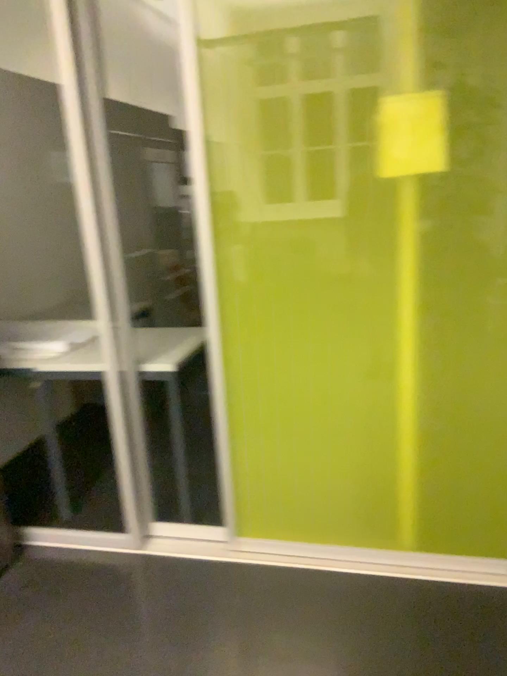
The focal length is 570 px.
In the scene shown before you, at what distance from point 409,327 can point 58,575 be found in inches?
62.1

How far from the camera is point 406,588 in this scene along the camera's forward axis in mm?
1942

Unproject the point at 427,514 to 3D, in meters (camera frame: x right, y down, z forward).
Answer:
(0.62, 0.65, 2.00)

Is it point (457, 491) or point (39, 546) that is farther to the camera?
point (39, 546)

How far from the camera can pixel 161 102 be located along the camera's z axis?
71.0 inches

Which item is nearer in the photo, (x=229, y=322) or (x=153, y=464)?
(x=229, y=322)

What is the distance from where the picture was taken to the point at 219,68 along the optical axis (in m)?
1.75

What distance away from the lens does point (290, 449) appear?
2.06 m

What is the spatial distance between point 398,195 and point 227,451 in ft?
3.55

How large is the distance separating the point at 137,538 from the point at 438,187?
1719mm

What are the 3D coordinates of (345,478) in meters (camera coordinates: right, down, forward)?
(0.34, 0.53, 2.04)

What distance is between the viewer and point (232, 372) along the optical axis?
202 centimetres

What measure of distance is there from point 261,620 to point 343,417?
0.71m

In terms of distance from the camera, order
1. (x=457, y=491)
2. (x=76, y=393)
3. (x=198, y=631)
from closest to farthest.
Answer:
(x=198, y=631) → (x=457, y=491) → (x=76, y=393)

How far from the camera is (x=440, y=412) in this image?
190 cm

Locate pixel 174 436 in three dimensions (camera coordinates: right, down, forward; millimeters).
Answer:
(-416, 560, 3014)

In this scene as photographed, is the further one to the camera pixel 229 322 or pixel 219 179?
pixel 229 322

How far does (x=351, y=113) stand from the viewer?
5.67 feet

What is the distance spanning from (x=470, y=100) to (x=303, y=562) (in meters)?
1.65

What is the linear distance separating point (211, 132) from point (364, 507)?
140 centimetres

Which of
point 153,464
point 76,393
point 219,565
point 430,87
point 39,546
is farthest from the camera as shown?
point 76,393

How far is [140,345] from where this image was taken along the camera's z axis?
2197 mm

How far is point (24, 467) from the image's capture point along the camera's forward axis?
8.79 feet
